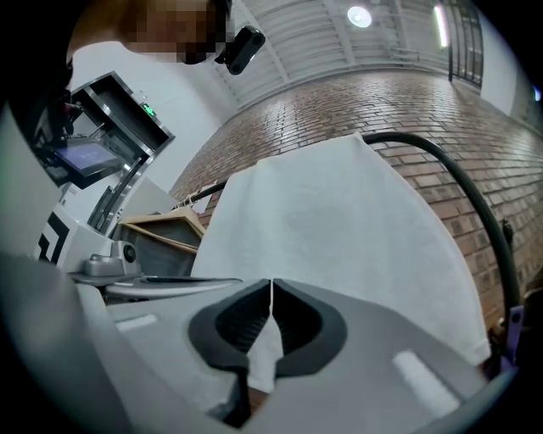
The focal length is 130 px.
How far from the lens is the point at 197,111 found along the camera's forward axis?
2.245m

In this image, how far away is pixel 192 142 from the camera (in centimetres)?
214.6

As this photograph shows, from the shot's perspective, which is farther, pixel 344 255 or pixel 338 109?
pixel 338 109

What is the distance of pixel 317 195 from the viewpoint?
0.192 metres

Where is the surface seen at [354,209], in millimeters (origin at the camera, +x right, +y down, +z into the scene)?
(108, -9, 154)

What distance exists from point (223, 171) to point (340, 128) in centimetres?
88.0

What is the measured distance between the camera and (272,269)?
0.161 metres

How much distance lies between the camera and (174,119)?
1.795 metres

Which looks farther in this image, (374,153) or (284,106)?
(284,106)

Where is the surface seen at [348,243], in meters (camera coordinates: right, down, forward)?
(0.089, 0.032, 0.137)

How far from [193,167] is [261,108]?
64.83 inches

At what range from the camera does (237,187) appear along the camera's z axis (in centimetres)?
31.1

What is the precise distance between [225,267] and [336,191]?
0.214 m

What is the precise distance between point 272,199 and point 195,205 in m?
0.870

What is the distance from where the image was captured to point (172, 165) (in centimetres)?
178.9

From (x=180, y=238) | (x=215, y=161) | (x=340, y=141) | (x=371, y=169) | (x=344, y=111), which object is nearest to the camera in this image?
(x=371, y=169)

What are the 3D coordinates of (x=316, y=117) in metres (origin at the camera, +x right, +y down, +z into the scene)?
(0.341, -0.769, 0.816)

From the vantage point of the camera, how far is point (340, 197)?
172mm

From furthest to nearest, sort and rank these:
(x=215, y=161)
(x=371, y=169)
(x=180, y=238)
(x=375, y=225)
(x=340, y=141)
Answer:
(x=215, y=161), (x=180, y=238), (x=340, y=141), (x=371, y=169), (x=375, y=225)

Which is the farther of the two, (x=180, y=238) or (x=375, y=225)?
(x=180, y=238)

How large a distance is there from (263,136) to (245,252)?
110.6cm

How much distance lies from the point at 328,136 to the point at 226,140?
145.6 cm

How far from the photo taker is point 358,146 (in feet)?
0.662
